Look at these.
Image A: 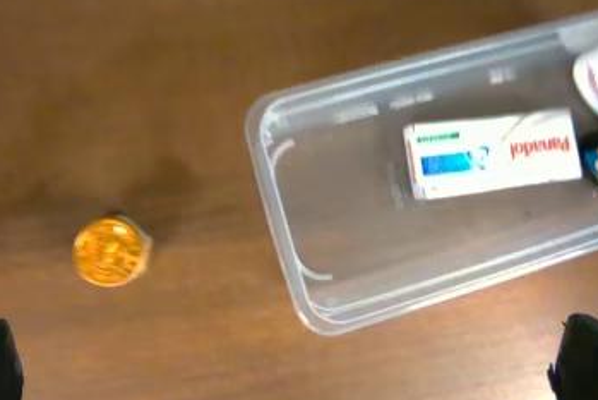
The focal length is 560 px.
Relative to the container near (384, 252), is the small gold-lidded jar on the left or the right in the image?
left

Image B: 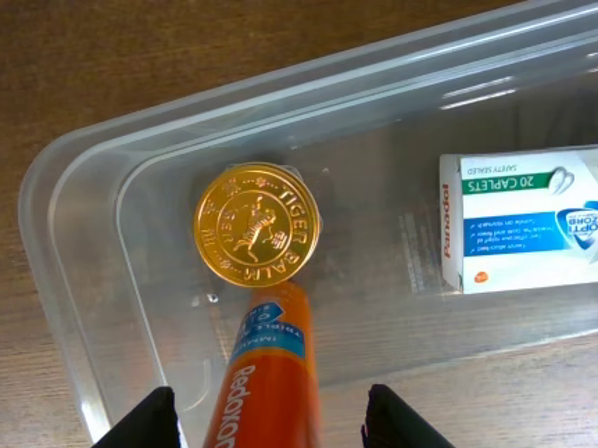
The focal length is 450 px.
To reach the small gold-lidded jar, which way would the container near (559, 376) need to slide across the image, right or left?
left

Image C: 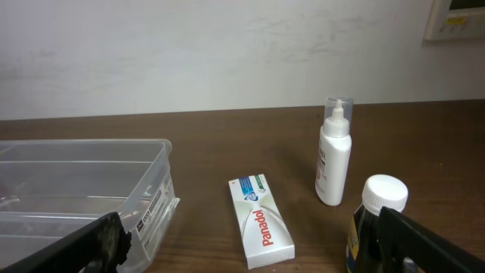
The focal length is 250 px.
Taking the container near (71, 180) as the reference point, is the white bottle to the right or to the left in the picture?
right

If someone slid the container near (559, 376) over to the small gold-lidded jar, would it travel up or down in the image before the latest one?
up

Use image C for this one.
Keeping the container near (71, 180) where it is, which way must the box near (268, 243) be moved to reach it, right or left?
left

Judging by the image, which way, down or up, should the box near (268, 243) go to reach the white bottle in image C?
up

